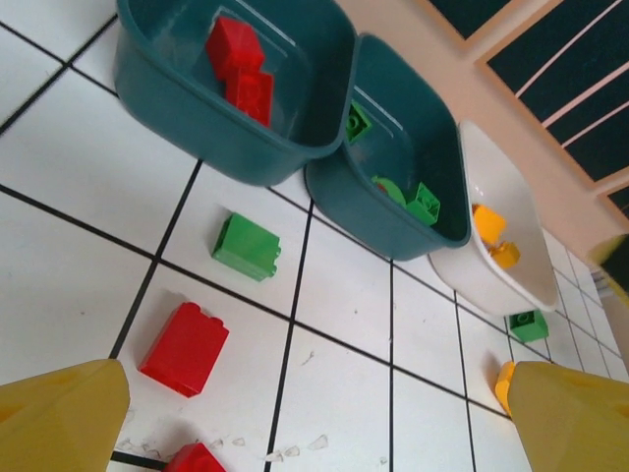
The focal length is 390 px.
In top-left-origin pixel coordinates, would checking whether the y of the red lego at (x=180, y=359) is below the y of the green lego at (x=246, y=246) numerically return true?
Answer:
no
If the gripper pushed the green lego at (x=246, y=246) sideways away from itself, which way would the green lego at (x=246, y=246) slide, left or right, from the camera's view?
Answer:
left
From the middle of the image, which direction, left or right, should a sideways sweep go so that it reaches the border having never met the red lego at (x=180, y=359)?
Answer:
right
